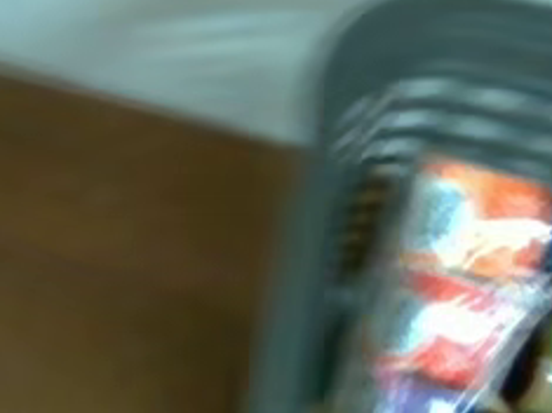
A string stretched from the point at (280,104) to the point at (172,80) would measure 8.6 centimetres.
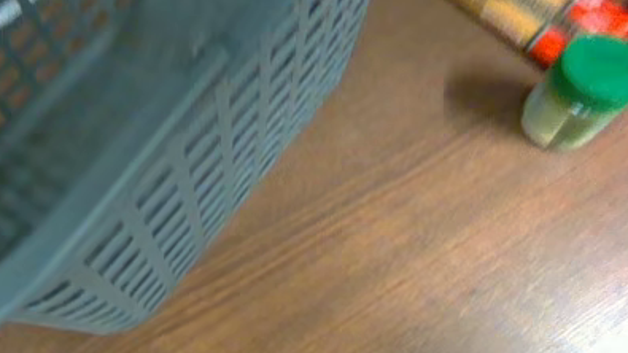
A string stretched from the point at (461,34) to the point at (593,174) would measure 19.1 centimetres.
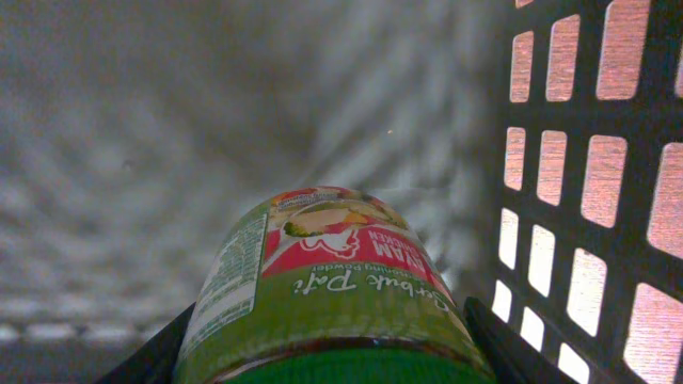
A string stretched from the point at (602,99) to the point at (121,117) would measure 19.6 centimetres.
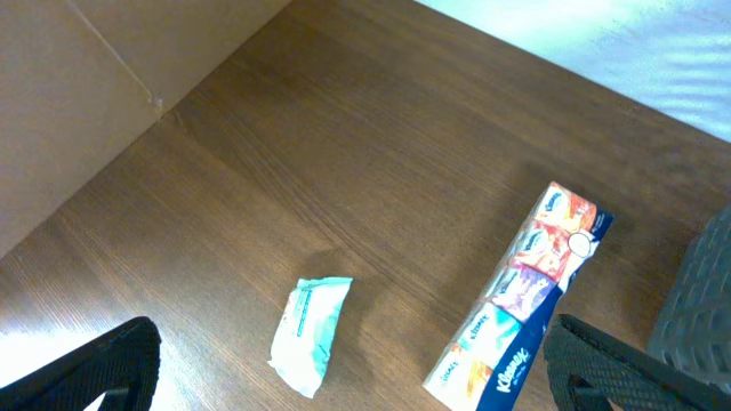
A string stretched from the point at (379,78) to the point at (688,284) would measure 45.9 centimetres.
